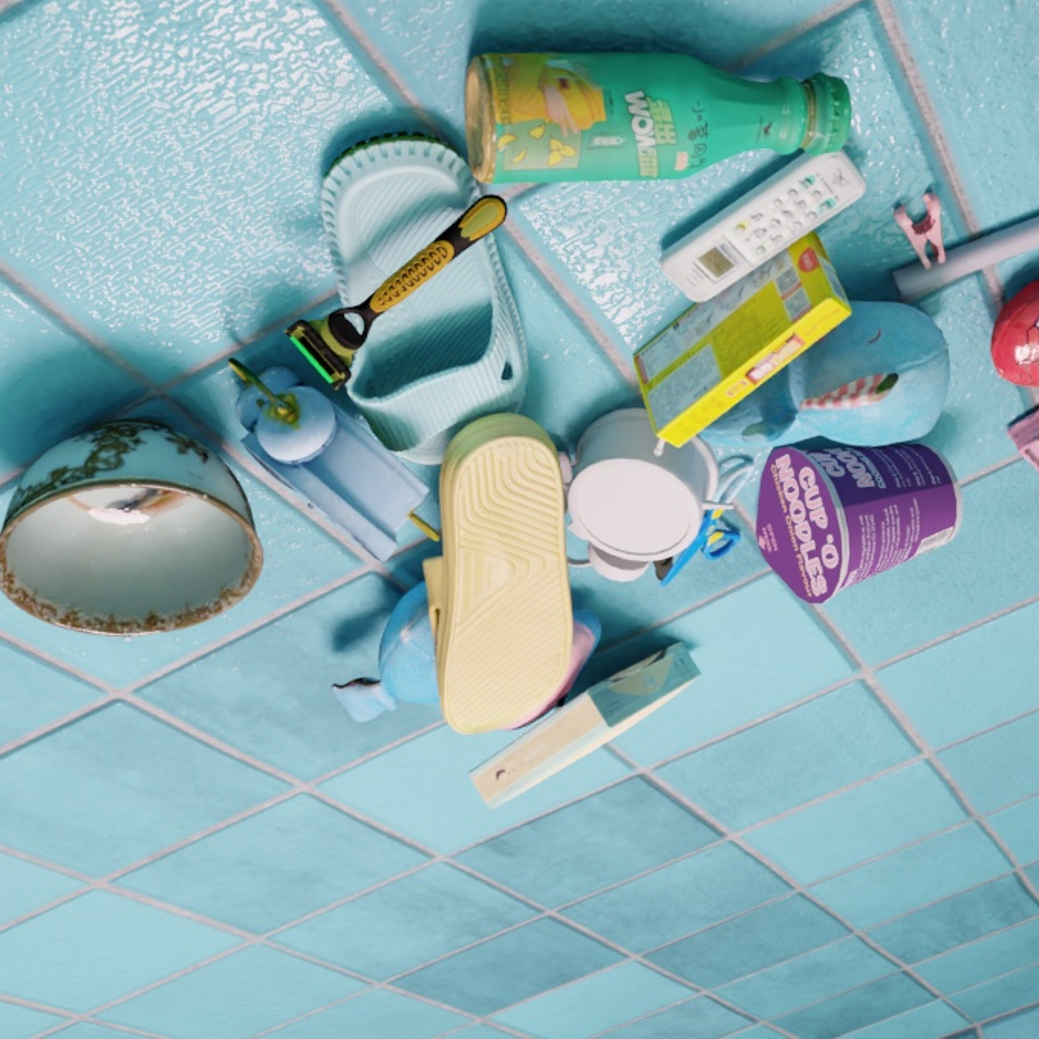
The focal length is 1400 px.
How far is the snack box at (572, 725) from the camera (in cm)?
122.1
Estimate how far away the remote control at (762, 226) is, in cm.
87.6
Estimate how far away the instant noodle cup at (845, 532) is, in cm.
109.5
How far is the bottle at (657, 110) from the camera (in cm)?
76.7
